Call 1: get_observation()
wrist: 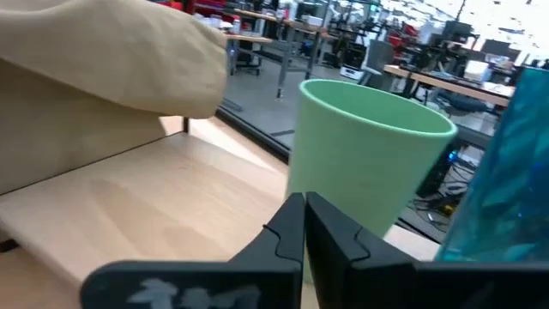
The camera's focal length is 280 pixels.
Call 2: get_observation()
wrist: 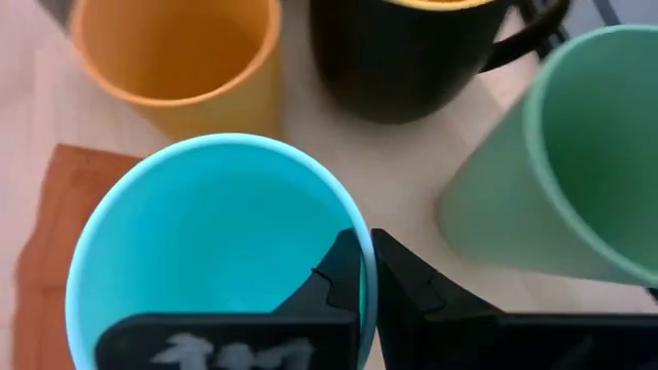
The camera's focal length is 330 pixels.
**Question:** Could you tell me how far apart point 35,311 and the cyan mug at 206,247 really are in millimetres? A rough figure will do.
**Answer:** 179

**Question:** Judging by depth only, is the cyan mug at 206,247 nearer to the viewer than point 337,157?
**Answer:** yep

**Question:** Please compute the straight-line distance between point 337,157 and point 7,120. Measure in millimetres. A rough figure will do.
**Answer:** 277

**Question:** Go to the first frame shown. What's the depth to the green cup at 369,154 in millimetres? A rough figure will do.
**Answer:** 129

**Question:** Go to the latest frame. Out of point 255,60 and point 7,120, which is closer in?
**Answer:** point 255,60

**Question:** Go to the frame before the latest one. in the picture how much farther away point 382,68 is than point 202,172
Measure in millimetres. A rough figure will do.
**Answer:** 3039

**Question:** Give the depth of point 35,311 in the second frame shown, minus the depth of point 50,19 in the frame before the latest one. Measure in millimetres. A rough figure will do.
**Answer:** 62

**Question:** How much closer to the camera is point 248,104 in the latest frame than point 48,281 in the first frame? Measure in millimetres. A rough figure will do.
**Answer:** 56

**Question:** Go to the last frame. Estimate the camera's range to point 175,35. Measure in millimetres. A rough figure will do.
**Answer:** 164

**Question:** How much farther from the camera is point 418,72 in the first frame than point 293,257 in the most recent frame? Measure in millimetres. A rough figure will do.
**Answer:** 2127

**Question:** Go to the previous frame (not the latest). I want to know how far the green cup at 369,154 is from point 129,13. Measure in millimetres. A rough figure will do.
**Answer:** 203

